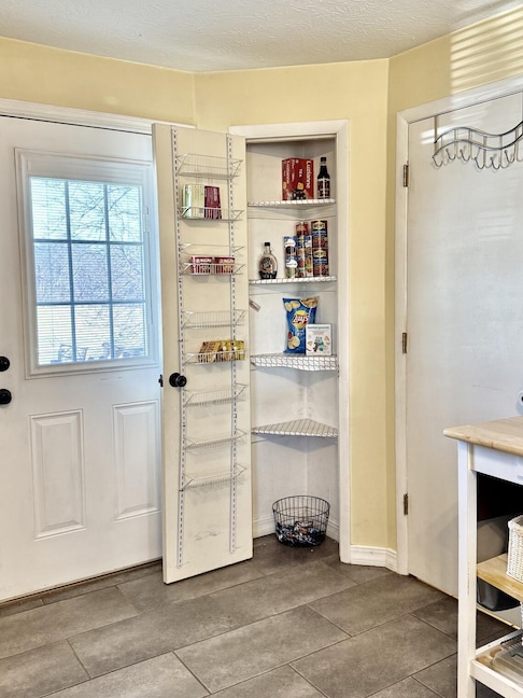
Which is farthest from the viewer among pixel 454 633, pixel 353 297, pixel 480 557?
pixel 353 297

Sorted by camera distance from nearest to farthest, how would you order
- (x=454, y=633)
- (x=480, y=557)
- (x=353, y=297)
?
(x=480, y=557) < (x=454, y=633) < (x=353, y=297)

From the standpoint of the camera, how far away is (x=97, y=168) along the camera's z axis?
2824mm

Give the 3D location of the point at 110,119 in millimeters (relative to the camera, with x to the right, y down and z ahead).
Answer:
(-699, -1064, 2824)

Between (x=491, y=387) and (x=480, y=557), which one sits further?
(x=491, y=387)

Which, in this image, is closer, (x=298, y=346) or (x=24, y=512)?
(x=24, y=512)

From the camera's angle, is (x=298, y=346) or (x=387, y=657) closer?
(x=387, y=657)

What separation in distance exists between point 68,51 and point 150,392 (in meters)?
1.61

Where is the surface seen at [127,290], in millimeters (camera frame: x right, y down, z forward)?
(-640, -282, 2947)

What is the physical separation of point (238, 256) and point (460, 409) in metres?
1.25

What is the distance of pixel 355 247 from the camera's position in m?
2.91

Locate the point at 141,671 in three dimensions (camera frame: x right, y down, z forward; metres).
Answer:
(-0.43, 1.15, 2.25)

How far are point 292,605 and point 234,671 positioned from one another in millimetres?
503

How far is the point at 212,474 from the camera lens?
2.98m

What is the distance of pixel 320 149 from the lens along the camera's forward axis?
10.7 ft

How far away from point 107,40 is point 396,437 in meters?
2.18

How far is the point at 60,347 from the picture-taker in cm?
281

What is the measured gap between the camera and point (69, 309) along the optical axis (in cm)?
280

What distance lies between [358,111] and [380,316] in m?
0.98

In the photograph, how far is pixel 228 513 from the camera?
3031 millimetres

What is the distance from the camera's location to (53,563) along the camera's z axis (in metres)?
2.86

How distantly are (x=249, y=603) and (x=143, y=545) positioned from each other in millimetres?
676

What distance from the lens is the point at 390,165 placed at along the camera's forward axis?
283cm
